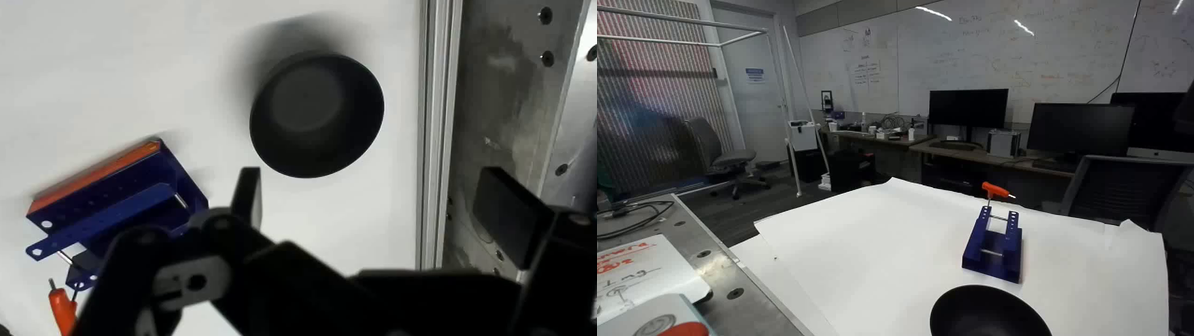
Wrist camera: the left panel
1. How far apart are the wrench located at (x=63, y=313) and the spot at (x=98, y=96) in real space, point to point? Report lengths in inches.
10 in
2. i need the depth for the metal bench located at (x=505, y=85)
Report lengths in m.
0.43 m
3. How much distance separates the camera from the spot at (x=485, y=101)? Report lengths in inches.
19 in
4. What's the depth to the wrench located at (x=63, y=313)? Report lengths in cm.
43 cm
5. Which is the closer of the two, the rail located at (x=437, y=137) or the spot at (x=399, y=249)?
the rail located at (x=437, y=137)
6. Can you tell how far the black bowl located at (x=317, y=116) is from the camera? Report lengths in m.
0.51 m
